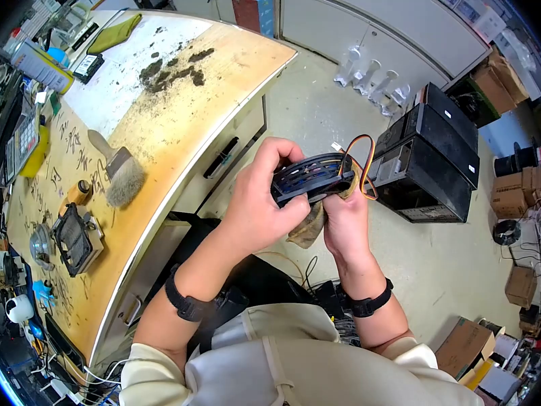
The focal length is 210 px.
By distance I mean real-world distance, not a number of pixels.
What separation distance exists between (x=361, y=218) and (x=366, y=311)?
135 mm

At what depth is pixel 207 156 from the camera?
38.9 cm

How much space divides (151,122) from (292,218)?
9.64 inches

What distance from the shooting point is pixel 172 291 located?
206 millimetres

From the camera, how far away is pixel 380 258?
0.966 metres

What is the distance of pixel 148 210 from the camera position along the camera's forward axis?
243mm

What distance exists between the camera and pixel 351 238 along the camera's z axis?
0.221 m

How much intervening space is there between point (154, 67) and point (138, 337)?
1.387 ft

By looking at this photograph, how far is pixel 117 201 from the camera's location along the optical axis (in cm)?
21.7

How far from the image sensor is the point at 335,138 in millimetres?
993

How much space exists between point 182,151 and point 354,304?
31.3cm

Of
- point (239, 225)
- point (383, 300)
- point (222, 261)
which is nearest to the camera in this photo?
point (239, 225)

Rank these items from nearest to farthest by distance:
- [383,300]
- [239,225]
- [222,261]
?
[239,225], [222,261], [383,300]

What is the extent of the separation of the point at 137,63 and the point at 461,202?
1.070 meters

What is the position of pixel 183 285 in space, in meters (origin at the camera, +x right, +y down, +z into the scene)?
(-0.096, 0.091, 0.203)

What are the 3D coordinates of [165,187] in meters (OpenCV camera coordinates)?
(-0.136, -0.021, 0.245)

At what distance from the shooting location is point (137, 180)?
0.753 ft

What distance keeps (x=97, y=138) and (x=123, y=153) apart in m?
0.091

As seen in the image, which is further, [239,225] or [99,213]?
[99,213]

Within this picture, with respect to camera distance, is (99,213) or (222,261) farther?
(99,213)

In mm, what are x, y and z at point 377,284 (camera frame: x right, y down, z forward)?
(141, 106, 233)

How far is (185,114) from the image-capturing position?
0.253m
